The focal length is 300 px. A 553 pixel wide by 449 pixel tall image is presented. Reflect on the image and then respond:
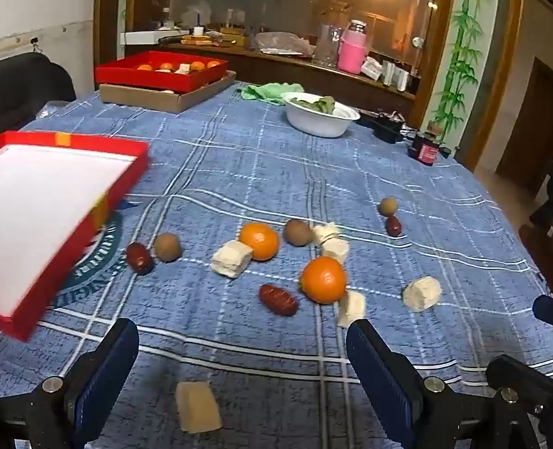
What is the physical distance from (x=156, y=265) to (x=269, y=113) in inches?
17.95

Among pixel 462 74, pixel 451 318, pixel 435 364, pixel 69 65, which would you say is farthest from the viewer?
pixel 69 65

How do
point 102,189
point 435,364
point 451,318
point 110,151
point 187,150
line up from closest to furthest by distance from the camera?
1. point 435,364
2. point 451,318
3. point 102,189
4. point 110,151
5. point 187,150

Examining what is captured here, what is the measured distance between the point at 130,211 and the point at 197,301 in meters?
0.12

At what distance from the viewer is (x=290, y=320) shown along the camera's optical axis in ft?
0.66

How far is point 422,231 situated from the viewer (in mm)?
336

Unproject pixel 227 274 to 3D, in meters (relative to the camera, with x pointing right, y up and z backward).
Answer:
(-0.035, -0.037, -0.212)

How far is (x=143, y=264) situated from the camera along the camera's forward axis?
0.20 metres

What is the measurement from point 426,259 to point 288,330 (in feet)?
0.62

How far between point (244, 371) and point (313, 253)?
130mm

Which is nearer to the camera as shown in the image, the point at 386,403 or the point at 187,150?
the point at 386,403

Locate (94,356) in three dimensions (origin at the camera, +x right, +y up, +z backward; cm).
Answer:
(-5.6, -4.1, -7.2)

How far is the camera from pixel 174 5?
3.518 feet

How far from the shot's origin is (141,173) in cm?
30.9

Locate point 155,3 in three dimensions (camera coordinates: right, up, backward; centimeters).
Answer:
(-52.1, 107.2, -102.3)

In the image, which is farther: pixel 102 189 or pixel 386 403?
pixel 102 189

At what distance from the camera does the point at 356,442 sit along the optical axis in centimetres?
13.0

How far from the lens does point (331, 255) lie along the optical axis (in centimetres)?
25.2

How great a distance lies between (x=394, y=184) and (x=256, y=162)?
0.692ft

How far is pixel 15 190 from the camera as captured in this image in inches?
9.24

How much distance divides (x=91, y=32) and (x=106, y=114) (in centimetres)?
140.3

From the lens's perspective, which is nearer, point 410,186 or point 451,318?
point 451,318

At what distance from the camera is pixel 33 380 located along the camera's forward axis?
11.1 centimetres
